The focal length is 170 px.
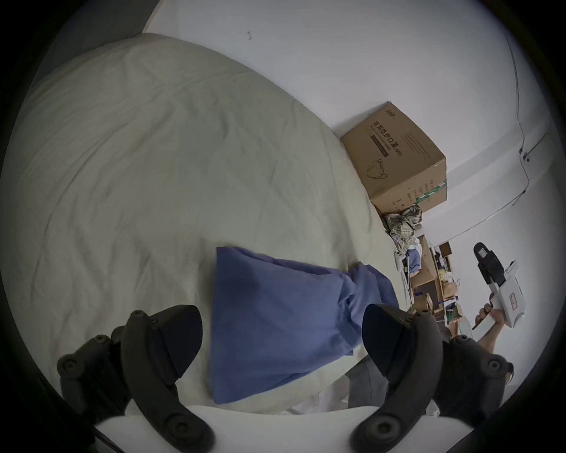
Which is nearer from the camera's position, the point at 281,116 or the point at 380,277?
the point at 380,277

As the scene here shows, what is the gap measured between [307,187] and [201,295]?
311 mm

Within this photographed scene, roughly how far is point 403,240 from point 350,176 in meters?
0.517

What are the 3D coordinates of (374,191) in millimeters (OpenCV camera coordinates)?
(499, -195, 814)

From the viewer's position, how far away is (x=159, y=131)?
172 mm

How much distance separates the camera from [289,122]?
1.665ft

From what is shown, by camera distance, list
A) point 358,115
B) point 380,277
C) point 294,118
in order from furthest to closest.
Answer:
point 358,115, point 294,118, point 380,277

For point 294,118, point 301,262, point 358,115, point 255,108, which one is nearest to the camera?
point 301,262

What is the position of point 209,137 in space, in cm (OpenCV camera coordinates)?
(-12.2, -14.7, 23.2)

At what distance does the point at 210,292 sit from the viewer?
0.150 m

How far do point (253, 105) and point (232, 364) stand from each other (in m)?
0.555

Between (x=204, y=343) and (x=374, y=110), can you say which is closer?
(x=204, y=343)

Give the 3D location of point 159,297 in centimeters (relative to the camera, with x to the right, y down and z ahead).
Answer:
(-11.0, 6.2, 11.4)

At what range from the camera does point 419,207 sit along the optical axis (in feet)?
2.747

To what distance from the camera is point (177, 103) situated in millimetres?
210

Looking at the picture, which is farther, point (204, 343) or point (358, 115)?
point (358, 115)

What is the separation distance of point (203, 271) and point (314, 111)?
114.0 centimetres

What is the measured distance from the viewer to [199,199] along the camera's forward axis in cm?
18.4

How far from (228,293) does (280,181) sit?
0.224 m

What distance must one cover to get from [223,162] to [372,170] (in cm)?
89.7

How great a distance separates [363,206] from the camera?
0.653 metres

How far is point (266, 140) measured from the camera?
344 millimetres

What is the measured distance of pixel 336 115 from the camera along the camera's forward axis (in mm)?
938
